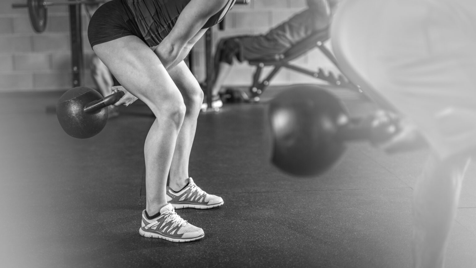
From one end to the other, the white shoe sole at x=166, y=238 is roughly 0.25 m.
